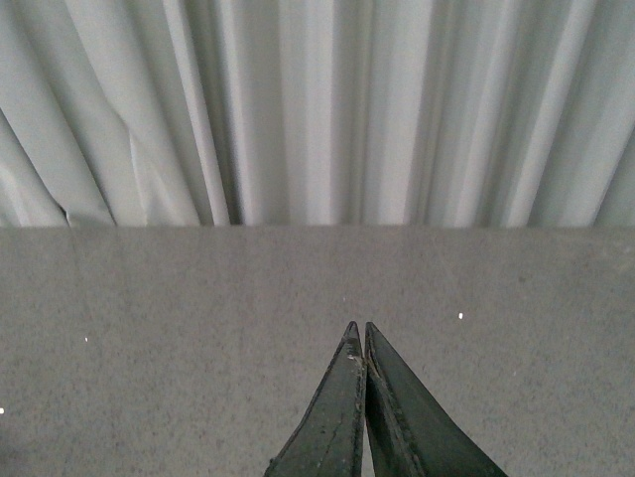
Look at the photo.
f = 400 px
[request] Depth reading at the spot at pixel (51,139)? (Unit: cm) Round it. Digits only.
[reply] 60
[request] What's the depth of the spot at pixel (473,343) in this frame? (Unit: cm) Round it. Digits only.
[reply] 46
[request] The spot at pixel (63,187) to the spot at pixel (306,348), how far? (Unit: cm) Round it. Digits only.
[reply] 50
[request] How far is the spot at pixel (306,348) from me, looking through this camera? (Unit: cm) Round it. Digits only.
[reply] 46
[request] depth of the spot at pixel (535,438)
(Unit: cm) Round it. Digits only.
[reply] 36
